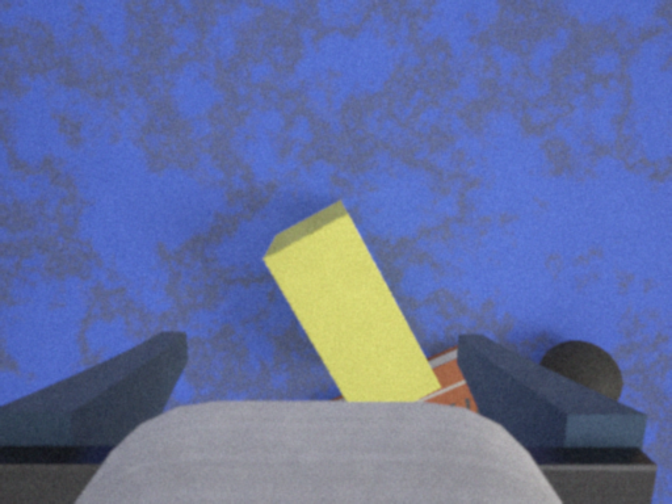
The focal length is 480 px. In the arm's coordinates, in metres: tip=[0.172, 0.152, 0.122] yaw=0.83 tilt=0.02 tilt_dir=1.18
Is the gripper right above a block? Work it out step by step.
Block: pixel (348, 310)
Going straight down, the gripper lands at: (321, 290)
Error right in the picture ≈ 0.011 m
Error up in the picture ≈ -0.009 m
Picture right, in the arm's axes = (cos(yaw), sin(yaw)) = (cos(0.83), sin(0.83)) = (0.675, 0.738)
Picture up, in the arm's axes = (-sin(yaw), cos(yaw)) = (-0.738, 0.675)
Move = error right × picture right + error up × picture up = 0.011 × (0.675, 0.738) + (-0.009) × (-0.738, 0.675) = (0.014, 0.002) m
New position = tip + move = (0.172, 0.152) + (0.014, 0.002) = (0.186, 0.154) m
Length of the move = √(0.014² + 0.002²) = 0.014 m
Lined up (within 0.02 m)? 0.014 < 0.02, so yes
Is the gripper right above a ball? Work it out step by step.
Ball: pixel (586, 366)
Going straight down, the gripper lands at: (321, 290)
Error right in the picture ≈ 0.139 m
Error up in the picture ≈ -0.049 m
Picture right, in the arm's axes = (cos(yaw), sin(yaw)) = (cos(0.83), sin(0.83)) = (0.675, 0.738)
Picture up, in the arm's axes = (-sin(yaw), cos(yaw)) = (-0.738, 0.675)
Move = error right × picture right + error up × picture up = 0.139 × (0.675, 0.738) + (-0.049) × (-0.738, 0.675) = (0.130, 0.070) m
New position = tip + move = (0.172, 0.152) + (0.130, 0.070) = (0.302, 0.222) m
Length of the move = √(0.130² + 0.070²) = 0.148 m
Lined up (within 0.02 m)? 0.148 ≥ 0.02, so no
